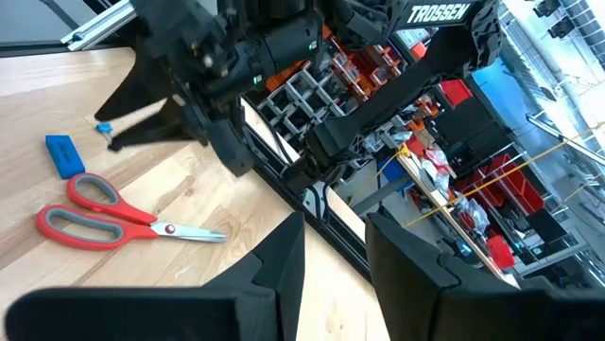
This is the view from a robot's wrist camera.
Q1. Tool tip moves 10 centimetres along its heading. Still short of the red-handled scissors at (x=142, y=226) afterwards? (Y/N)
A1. Y

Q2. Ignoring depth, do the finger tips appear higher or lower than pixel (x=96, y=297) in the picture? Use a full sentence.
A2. The finger tips are higher in the picture.

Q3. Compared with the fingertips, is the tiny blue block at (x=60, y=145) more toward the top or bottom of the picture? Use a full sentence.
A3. The tiny blue block at (x=60, y=145) is nearer the top of the picture than the fingertips.

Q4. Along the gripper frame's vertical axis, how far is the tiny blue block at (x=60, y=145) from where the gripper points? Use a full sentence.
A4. For the arm to point straight at the tiny blue block at (x=60, y=145), its up/down shift in the gripper's own frame is 2.6 centimetres down.

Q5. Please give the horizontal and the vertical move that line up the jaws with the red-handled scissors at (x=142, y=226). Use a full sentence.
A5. For a straight-on approach to the red-handled scissors at (x=142, y=226), shift the end effector 18.3 centimetres left and 11.2 centimetres down.

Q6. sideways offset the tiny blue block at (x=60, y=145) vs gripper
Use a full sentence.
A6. The lateral shift required before the jaws line up with the tiny blue block at (x=60, y=145) is 25.7 centimetres left.

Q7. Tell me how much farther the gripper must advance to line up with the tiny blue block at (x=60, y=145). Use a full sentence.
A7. The forward distance from the fingertips along the tool axis to the tiny blue block at (x=60, y=145) is 19.7 centimetres.

